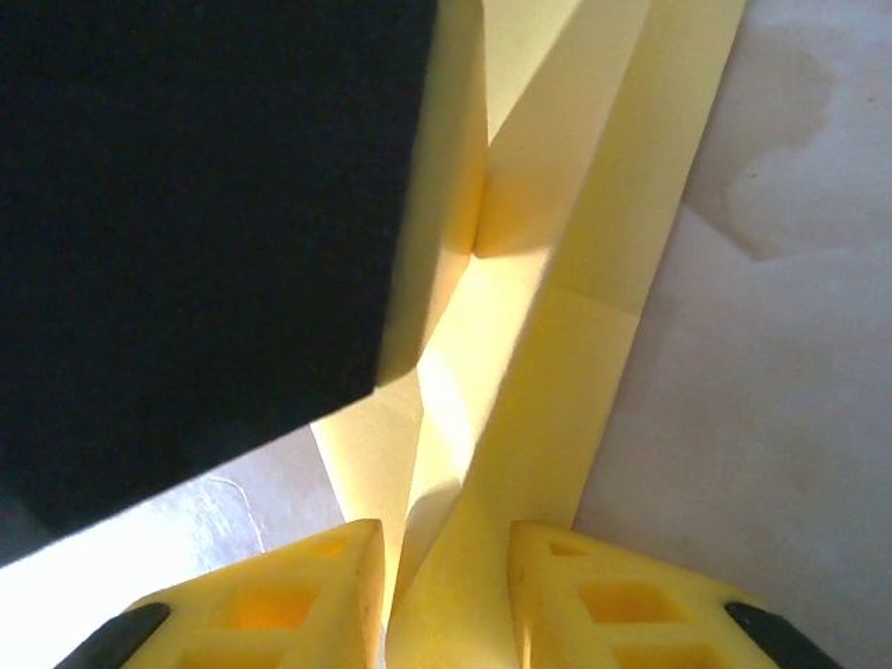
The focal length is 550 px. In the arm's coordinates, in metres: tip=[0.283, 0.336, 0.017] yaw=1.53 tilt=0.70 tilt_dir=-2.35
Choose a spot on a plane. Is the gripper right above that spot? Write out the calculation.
Plane: at (558, 418)
Spot straight below the gripper: (454, 544)
Offset right in the image ≈ 0.018 m
Offset up in the image ≈ 0.023 m
Image right, in the arm's axes = (cos(yaw), sin(yaw)) = (cos(1.53), sin(1.53)) = (0.041, 0.999)
Image up, in the arm's axes = (-sin(yaw), cos(yaw)) = (-0.999, 0.041)
Move = offset right × image right + offset up × image up = 0.018 × (0.041, 0.999) + 0.023 × (-0.999, 0.041) = (-0.022, 0.019) m
New position = tip + move = (0.283, 0.336) + (-0.022, 0.019) = (0.261, 0.355) m
Length of the move = √((-0.022)² + 0.019²) = 0.029 m
Lined up (within 0.02 m)? 0.029 ≥ 0.02, so no
